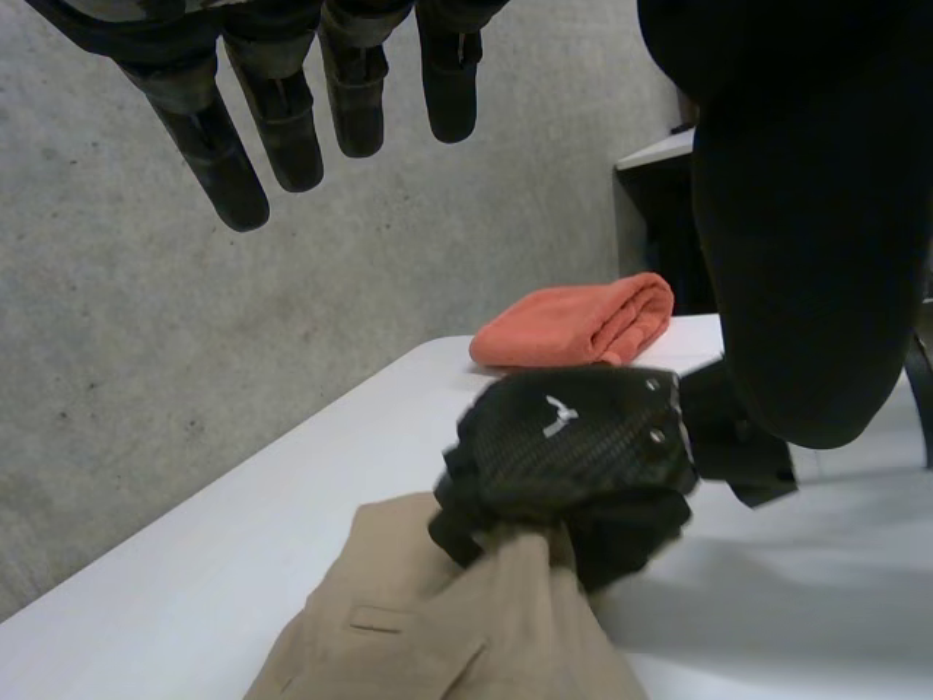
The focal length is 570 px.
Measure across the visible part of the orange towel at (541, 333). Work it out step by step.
Physical size ≈ 25.6 cm
Edge pixels: (470, 345), (671, 312)
Size in the image = √((671 − 470)² + (345 − 312)²) = 204 px
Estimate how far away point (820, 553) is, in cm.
33.3
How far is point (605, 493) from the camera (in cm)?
24.1
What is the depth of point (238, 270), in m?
0.75
